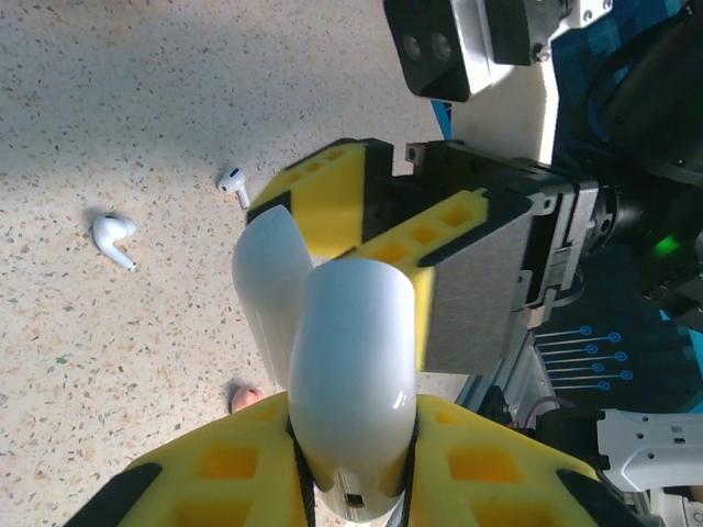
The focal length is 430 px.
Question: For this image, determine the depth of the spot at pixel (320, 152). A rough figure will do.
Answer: 8 in

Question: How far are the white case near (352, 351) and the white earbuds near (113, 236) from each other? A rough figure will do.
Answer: 9 in

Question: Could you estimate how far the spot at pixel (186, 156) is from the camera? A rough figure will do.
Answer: 12 in

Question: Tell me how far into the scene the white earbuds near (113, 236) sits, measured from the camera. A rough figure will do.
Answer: 9 in

